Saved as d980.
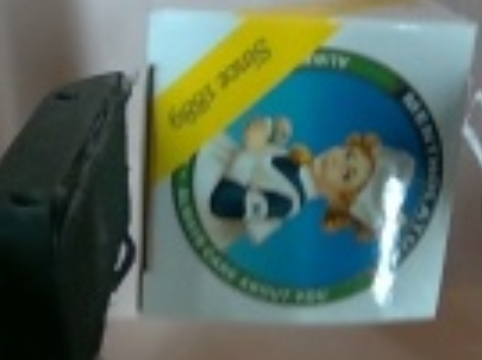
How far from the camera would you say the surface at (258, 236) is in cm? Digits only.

13.2

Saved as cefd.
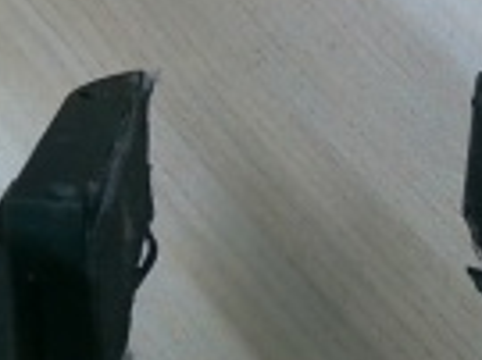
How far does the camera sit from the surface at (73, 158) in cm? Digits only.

7.8

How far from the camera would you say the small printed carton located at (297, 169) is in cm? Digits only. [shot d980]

12.8

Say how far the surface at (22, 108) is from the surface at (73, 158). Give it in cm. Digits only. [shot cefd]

6.4

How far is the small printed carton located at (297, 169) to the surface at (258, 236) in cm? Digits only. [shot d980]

1.3

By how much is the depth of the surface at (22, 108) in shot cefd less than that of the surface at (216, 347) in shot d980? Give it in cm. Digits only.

5.6

